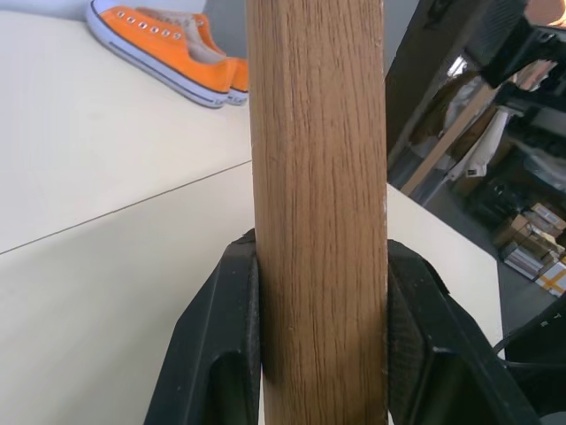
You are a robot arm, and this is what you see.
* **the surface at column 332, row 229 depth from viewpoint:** 7.2cm
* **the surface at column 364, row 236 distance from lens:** 7.3cm
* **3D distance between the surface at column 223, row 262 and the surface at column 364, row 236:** 3.2cm
